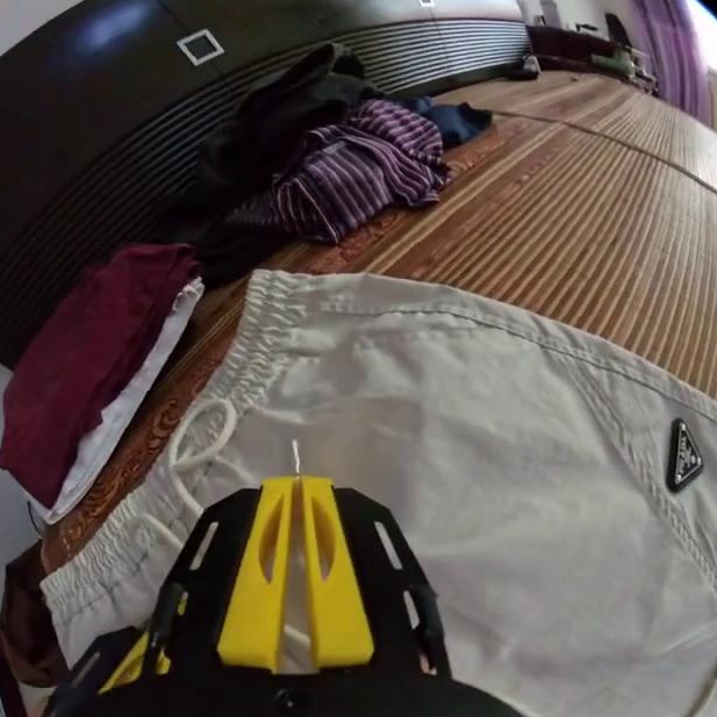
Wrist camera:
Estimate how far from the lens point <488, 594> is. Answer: 16.5 cm.
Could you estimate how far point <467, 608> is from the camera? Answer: 16.2 cm.
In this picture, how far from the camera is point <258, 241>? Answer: 50.3 cm.
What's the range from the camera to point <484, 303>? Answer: 29.1 cm.
